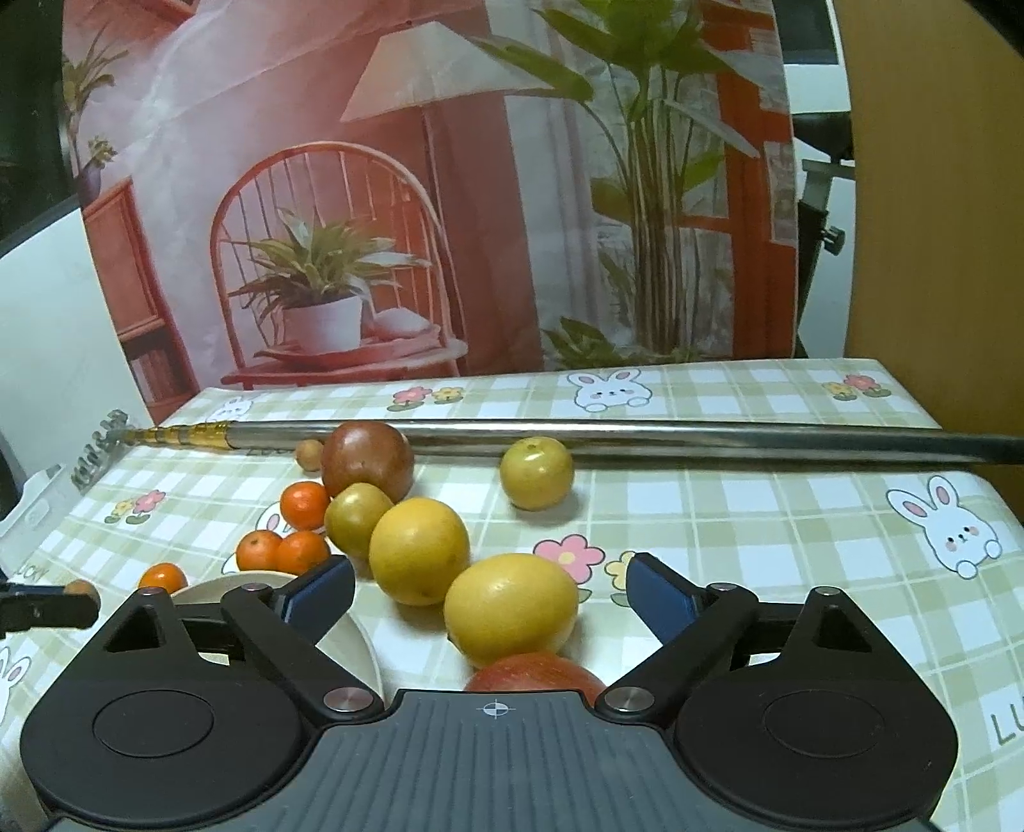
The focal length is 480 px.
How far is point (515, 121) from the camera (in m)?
0.50
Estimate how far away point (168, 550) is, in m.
0.33
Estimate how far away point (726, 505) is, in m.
0.28
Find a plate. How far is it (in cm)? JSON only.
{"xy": [346, 642], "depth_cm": 21.7}
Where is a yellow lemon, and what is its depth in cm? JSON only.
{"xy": [510, 605], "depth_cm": 19.0}
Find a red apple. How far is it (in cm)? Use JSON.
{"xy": [528, 671], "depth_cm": 15.1}
